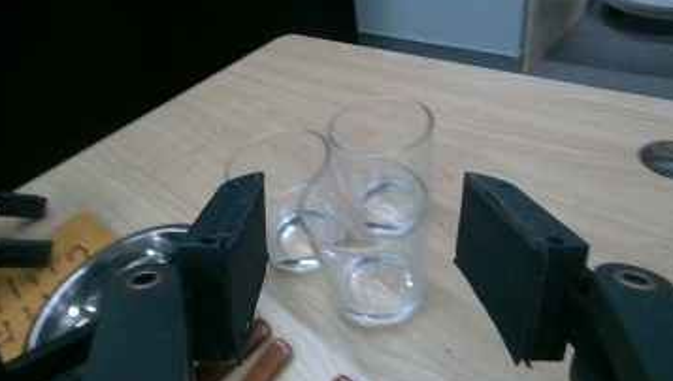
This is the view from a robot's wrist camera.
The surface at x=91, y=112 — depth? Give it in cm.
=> The camera is separated from the surface at x=91, y=112 by 122.9 cm.
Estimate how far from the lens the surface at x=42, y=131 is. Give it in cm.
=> The surface at x=42, y=131 is at a depth of 114.3 cm.
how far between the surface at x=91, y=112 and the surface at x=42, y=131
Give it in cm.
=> The distance of the surface at x=91, y=112 from the surface at x=42, y=131 is about 14.3 cm.
